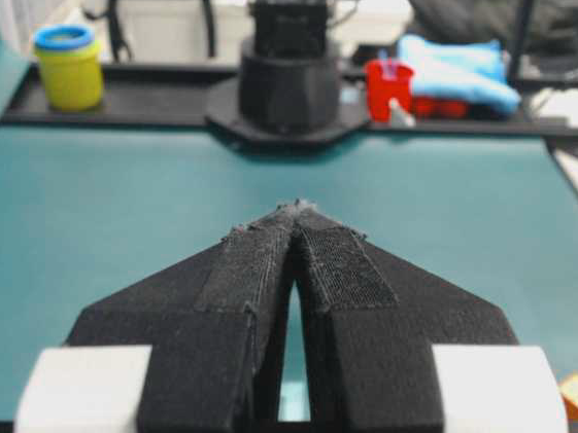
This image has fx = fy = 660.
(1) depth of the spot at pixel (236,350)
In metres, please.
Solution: 0.063 m
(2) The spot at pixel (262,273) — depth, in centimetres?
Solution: 8.3 cm
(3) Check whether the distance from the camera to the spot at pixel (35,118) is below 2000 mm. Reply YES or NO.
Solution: YES
